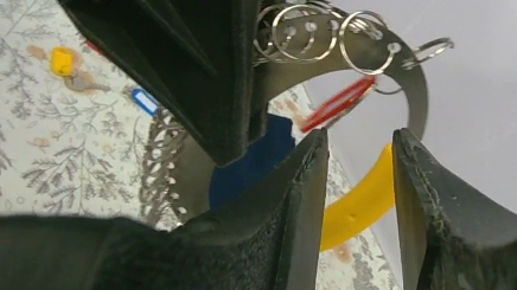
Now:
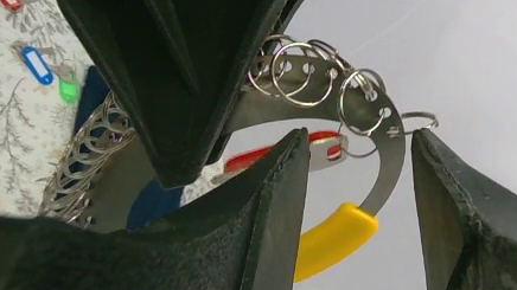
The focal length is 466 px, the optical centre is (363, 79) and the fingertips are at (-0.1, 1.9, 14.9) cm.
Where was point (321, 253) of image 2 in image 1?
[373, 201]
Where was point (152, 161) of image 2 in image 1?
[201, 145]
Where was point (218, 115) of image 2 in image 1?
[239, 89]
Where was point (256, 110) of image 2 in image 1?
[279, 78]
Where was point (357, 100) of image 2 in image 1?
[366, 42]
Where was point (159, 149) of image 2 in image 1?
[202, 133]
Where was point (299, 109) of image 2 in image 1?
[313, 65]
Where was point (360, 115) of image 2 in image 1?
[373, 55]
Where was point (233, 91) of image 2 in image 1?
[243, 65]
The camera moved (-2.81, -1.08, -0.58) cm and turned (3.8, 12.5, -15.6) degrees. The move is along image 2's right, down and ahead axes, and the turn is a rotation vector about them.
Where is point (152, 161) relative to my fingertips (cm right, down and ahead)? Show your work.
Match in image 1: (201, 145)
Lens distortion: small
With the camera's turn undone = (201, 145) rotated by (-3.8, -12.5, 15.6) degrees = (56, 119)
Shift in x = 56 - 152 = -96 px
Pixels from centre = 56 - 363 = -307 px
Depth = (focal length × move right - pixels from centre × move ahead) / shift = (466 × (-2.81) - (-307) × (-0.58)) / (-96) = (-1309.46 - 178.06) / (-96) = -1487.52 / (-96) = 15.5 cm
Right of the camera = (x - centre x) × depth / focal length = (152 - 363) × 15.5 / 466 = -7.0 cm
Down from the camera = (y - centre y) × depth / focal length = (161 - 79) × 15.5 / 466 = 2.7 cm
From the fingertips = (right, down, depth) - fingertips = (-7.0, 2.7, 15.5) - (-0.1, 1.9, 14.9) = (-6.9, 0.8, 0.6) cm
If I closed now, would that point be between the fingertips? no
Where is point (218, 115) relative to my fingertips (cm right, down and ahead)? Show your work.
Match in image 1: (239, 89)
Lens distortion: small
With the camera's turn undone = (239, 89) rotated by (-3.8, -12.5, 15.6) degrees = (120, 71)
Shift in x = 120 - 218 = -98 px
Pixels from centre = 120 - 363 = -243 px
Depth = (focal length × move right - pixels from centre × move ahead) / shift = (466 × (-2.81) - (-243) × (-0.58)) / (-98) = (-1309.46 - 140.94) / (-98) = -1450.4 / (-98) = 14.8 cm
Right of the camera = (x - centre x) × depth / focal length = (218 - 363) × 14.8 / 466 = -4.6 cm
Down from the camera = (y - centre y) × depth / focal length = (115 - 79) × 14.8 / 466 = 1.1 cm
From the fingertips = (right, down, depth) - fingertips = (-4.6, 1.1, 14.8) - (-0.1, 1.9, 14.9) = (-4.5, -0.8, -0.1) cm
If I closed now, would that point be between the fingertips? maybe
